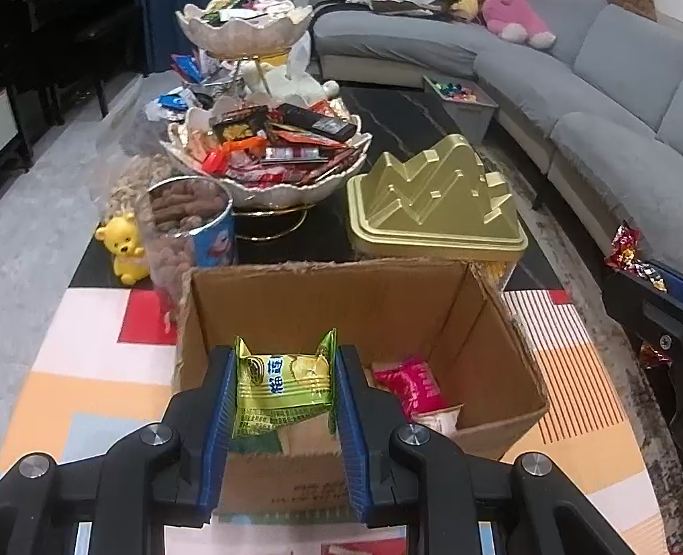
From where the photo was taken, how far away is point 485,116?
1.62 metres

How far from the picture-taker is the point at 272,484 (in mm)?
231

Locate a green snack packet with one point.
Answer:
(282,384)

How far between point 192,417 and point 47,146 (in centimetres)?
204.3

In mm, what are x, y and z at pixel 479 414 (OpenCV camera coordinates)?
(121, 117, 329)

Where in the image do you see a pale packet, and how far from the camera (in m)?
(443,417), 0.342 m

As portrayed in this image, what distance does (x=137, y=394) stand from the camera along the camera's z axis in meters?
0.37

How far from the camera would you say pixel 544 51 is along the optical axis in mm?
1849

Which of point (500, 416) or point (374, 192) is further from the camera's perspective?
point (374, 192)

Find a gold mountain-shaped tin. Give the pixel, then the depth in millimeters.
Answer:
[435,206], 415 millimeters

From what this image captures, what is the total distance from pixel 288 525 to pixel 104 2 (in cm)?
236.9

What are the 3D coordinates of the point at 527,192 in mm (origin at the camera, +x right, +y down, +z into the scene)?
(749, -320, 1501)

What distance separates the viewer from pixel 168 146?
1.548ft

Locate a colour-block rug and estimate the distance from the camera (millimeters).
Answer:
(74,400), 348 millimeters

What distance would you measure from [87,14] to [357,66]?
1.36 meters

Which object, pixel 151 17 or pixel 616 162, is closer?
pixel 616 162

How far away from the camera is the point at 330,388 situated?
0.371ft

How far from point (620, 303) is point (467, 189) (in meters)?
0.30

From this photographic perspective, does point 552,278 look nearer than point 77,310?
No

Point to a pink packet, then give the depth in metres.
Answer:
(406, 384), 0.368 metres

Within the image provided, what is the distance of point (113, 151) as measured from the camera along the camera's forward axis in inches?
17.90

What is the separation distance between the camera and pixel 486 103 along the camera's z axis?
5.254 ft
